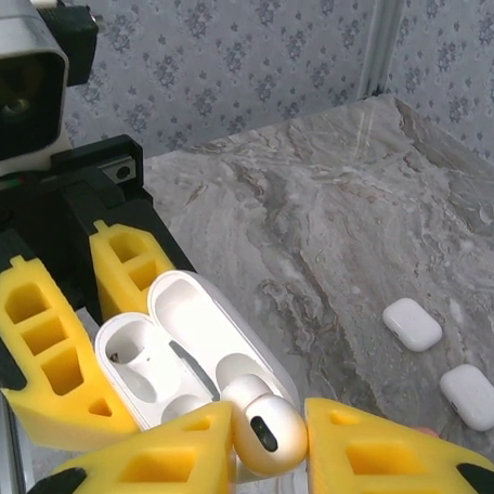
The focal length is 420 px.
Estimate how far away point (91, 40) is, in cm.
11.7
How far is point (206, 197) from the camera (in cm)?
59.7
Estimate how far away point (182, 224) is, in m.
0.561
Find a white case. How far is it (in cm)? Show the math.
Location: (470, 392)
Edge pixels: (456, 411), (491, 384)
Span in the image = sqrt((491 - 456)^2 + (411 - 384)^2) = 44 px
Actual span ≈ 4.3 cm
Distance = focal length * actual span / span in the image = 420 * 4.3 / 44 = 41.0 cm
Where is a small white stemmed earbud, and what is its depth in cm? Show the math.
Location: (270, 432)
Edge pixels: (253, 374), (280, 474)
Span in the image = sqrt((280 - 253)^2 + (474 - 374)^2) = 104 px
Actual span ≈ 2.1 cm
Distance = focal length * actual span / span in the image = 420 * 2.1 / 104 = 8.5 cm
